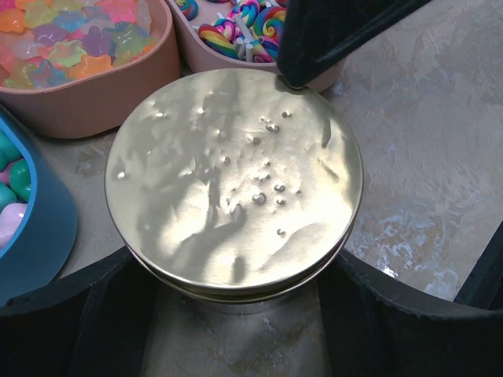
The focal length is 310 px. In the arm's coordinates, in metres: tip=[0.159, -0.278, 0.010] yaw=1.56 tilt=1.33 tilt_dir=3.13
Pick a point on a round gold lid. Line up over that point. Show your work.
Round gold lid: pixel (234, 172)
Where the gripper would land: (239, 241)
Error right in the image ≈ 0.000 m
Error up in the image ≈ 0.001 m
Image right, in the arm's axes = (cos(yaw), sin(yaw)) = (cos(1.56), sin(1.56)) = (0.011, 1.000)
Image up, in the arm's axes = (-sin(yaw), cos(yaw)) = (-1.000, 0.011)
Move = error right · image right + error up · image up = 0.000 · (0.011, 1.000) + 0.001 · (-1.000, 0.011) = (-0.001, 0.000) m
Target = tip + move = (0.159, -0.278) + (-0.001, 0.000) = (0.158, -0.278) m
Length of the move = √((-0.001)² + 0.000²) = 0.001 m
Lined up to begin with (within 0.02 m)? 0.001 < 0.02, so yes
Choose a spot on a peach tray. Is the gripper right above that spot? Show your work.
Peach tray: pixel (82, 107)
Where the gripper would land: (239, 241)
Error right in the image ≈ -0.080 m
Error up in the image ≈ 0.060 m
Image right, in the arm's axes = (cos(yaw), sin(yaw)) = (cos(1.56), sin(1.56)) = (0.011, 1.000)
Image up, in the arm's axes = (-sin(yaw), cos(yaw)) = (-1.000, 0.011)
Move = error right · image right + error up · image up = -0.080 · (0.011, 1.000) + 0.060 · (-1.000, 0.011) = (-0.061, -0.079) m
Target = tip + move = (0.159, -0.278) + (-0.061, -0.079) = (0.098, -0.357) m
Length of the move = √((-0.061)² + (-0.079)²) = 0.100 m
Lined up (within 0.02 m)? 0.100 ≥ 0.02, so no
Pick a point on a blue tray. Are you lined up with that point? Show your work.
Blue tray: pixel (37, 250)
Where the gripper would land: (239, 241)
Error right in the image ≈ -0.077 m
Error up in the image ≈ -0.014 m
Image right, in the arm's axes = (cos(yaw), sin(yaw)) = (cos(1.56), sin(1.56)) = (0.011, 1.000)
Image up, in the arm's axes = (-sin(yaw), cos(yaw)) = (-1.000, 0.011)
Move = error right · image right + error up · image up = -0.077 · (0.011, 1.000) + (-0.014) · (-1.000, 0.011) = (0.013, -0.077) m
Target = tip + move = (0.159, -0.278) + (0.013, -0.077) = (0.172, -0.355) m
Length of the move = √(0.013² + (-0.077)²) = 0.078 m
Lined up (within 0.02 m)? 0.078 ≥ 0.02, so no
